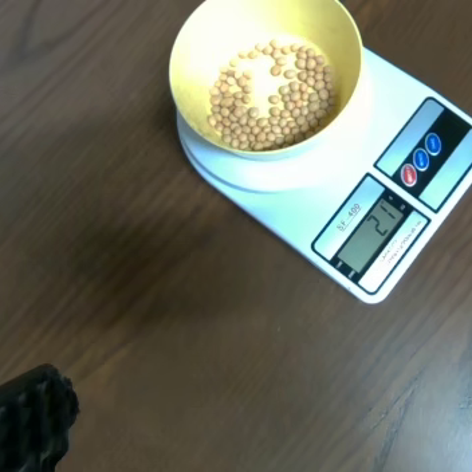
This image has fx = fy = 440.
Lateral shift needed to align the end effector with the scale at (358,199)? Roughly is fine.
right by 2 inches
how far do my fingers have to go to hit the bowl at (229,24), each way
Roughly is fine.
left by 1 inch, up by 3 inches, forward by 10 inches
Along the direction of approach, how far does the scale lie ahead of the tips? Roughly is fine.
8 inches
